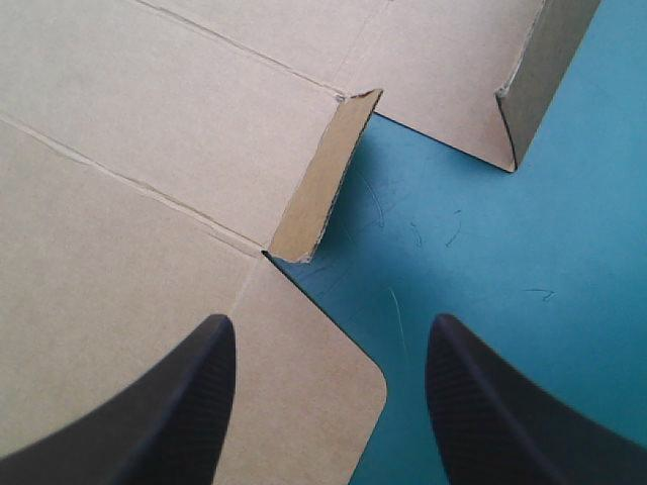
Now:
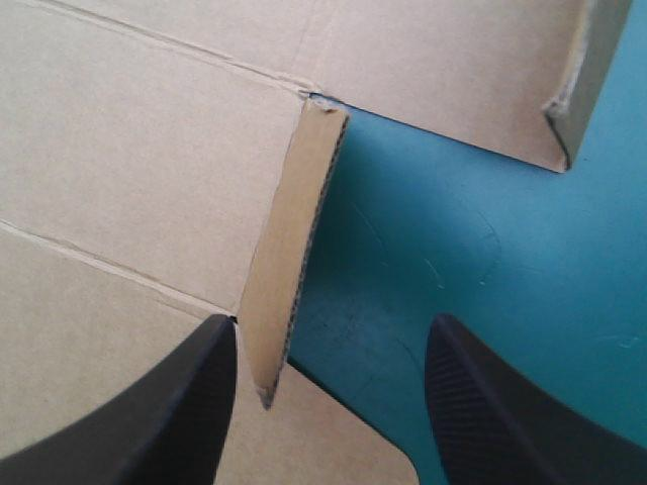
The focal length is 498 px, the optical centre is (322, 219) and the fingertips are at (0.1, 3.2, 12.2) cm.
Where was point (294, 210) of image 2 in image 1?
[327, 168]
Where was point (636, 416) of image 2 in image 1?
[549, 354]
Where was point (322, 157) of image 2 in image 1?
[355, 128]
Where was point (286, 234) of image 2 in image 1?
[320, 183]
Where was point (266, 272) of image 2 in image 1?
[300, 208]
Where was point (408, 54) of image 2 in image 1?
[416, 80]
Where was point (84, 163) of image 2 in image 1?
[170, 128]
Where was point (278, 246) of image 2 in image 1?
[312, 191]
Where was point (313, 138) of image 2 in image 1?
[348, 118]
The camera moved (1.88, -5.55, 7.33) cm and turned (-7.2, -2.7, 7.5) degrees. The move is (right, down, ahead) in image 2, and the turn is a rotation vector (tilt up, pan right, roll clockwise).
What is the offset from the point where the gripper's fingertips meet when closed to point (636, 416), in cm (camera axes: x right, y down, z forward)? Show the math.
In image 1: (549, 354)
Lens distortion: small
With the camera's turn undone = (549, 354) rotated by (7.2, 2.7, -7.5) degrees = (584, 259)
Disparity in y = 259 - 416 = -157 px
Pixels from centre = 259 - 219 = 40 px
Depth = (focal length * move down - pixels from centre * move ahead) / disparity = (498 * (-5.55) - 40 * 7.33) / (-157) = (-2763.9 - 293.2) / (-157) = -3057.1 / (-157) = 19.5 cm
Right of the camera ≈ 12.2 cm
Down from the camera ≈ 7.6 cm
From the fingertips = (right, down, depth) - fingertips = (12.2, 7.6, 19.5) - (0.1, 3.2, 12.2) = (12.1, 4.4, 7.3) cm
Between the fingers? no
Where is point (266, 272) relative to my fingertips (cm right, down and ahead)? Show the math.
In image 1: (300, 208)
Lens distortion: small
With the camera's turn undone = (300, 208) rotated by (7.2, 2.7, -7.5) degrees = (318, 147)
Disparity in y = 147 - 272 = -125 px
Pixels from centre = 147 - 219 = -72 px
Depth = (focal length * move down - pixels from centre * move ahead) / disparity = (498 * (-5.55) - (-72) * 7.33) / (-125) = (-2763.9 - (-527.76)) / (-125) = -2236.14 / (-125) = 17.9 cm
Right of the camera = (x - centre x) * depth / focal length = (266 - 322) * 17.9 / 498 = -2.0 cm
Down from the camera = (y - centre y) * depth / focal length = (272 - 219) * 17.9 / 498 = 1.9 cm
From the fingertips = (right, down, depth) - fingertips = (-2.0, 1.9, 17.9) - (0.1, 3.2, 12.2) = (-2.1, -1.3, 5.7) cm
Between the fingers? no
